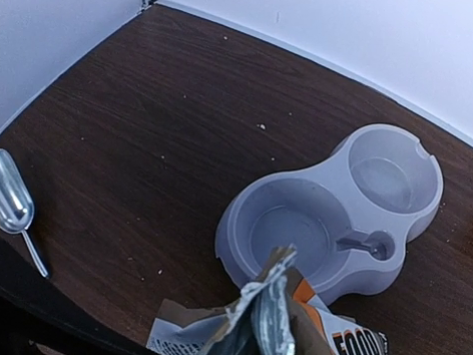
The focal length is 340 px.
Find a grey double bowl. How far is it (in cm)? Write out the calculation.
Location: (351, 211)
Edge pixels: (307, 168), (369, 294)
Size in the image = sqrt((369 - 307)**2 + (294 - 168)**2) = 140 px
Real size ~ 15.8 cm
Distance from the camera = focal length * real size / size in the image = 340 * 15.8 / 140 = 38.4 cm
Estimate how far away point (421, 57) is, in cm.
46.6
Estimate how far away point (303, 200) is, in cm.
38.9
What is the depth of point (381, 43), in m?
0.49
